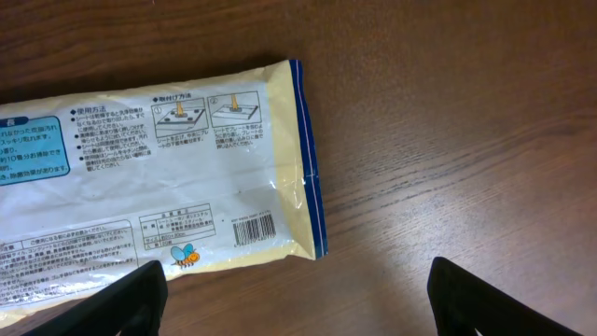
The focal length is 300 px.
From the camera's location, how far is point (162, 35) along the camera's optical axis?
0.639 feet

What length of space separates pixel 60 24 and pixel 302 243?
20.2cm

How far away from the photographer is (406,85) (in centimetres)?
24.1

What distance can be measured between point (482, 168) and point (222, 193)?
9.05 inches

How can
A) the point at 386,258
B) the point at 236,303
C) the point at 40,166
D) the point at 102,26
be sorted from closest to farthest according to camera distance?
the point at 40,166 → the point at 102,26 → the point at 236,303 → the point at 386,258

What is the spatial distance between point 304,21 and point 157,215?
163 millimetres

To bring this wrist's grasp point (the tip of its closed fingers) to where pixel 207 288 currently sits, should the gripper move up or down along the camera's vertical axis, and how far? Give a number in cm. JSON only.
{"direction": "down", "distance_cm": 5.7}

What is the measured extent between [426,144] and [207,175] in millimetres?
179

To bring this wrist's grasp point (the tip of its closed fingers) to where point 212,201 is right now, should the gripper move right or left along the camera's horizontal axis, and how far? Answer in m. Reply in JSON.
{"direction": "left", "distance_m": 0.053}

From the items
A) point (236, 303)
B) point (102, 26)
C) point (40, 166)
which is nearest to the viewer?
point (40, 166)

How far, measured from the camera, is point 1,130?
0.16 metres

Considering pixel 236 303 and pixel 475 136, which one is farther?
pixel 475 136

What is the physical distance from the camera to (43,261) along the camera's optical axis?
171 millimetres

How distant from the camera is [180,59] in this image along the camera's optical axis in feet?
0.66

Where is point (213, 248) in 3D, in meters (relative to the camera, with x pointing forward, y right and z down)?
(0.189, -0.054, 0.050)

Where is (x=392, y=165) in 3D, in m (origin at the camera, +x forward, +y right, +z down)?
(0.249, 0.076, -0.003)

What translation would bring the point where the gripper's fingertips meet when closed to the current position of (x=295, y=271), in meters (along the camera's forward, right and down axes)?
(0.148, -0.003, 0.048)

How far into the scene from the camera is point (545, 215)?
0.983 feet

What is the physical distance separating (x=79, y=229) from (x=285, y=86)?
0.15 metres

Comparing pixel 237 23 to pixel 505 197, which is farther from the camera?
pixel 505 197

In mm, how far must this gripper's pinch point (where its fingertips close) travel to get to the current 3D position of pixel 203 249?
111

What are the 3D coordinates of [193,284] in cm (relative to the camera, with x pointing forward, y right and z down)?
(22.5, -7.9, 8.6)

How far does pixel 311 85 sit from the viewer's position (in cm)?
22.3

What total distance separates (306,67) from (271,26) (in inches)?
1.44

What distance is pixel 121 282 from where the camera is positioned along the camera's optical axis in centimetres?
7.7

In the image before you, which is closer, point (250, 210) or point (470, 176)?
point (250, 210)

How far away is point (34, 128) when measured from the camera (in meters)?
0.16
